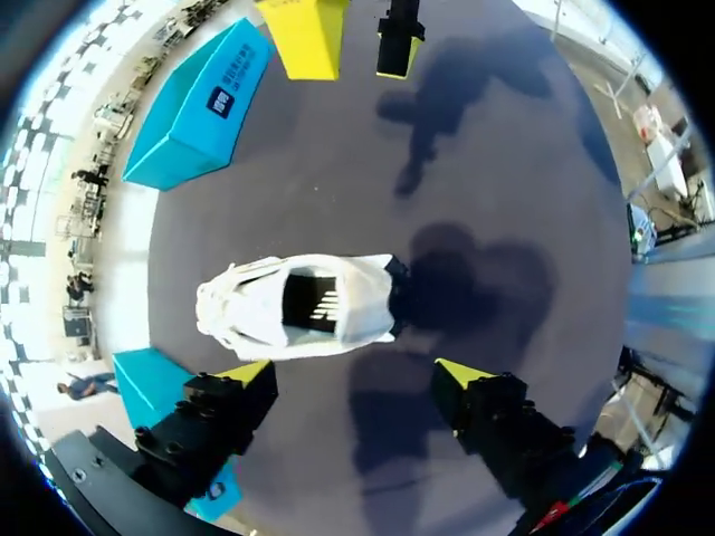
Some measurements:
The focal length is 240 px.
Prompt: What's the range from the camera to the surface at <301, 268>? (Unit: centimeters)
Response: 20.9 centimeters

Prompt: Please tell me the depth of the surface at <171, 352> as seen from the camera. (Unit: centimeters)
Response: 40.0 centimeters

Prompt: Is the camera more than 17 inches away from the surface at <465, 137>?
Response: No

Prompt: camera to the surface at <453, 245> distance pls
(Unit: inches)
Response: 9.3 inches

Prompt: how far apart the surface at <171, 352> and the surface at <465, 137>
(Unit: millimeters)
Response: 680 millimeters

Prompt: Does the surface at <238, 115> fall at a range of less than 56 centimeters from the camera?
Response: Yes

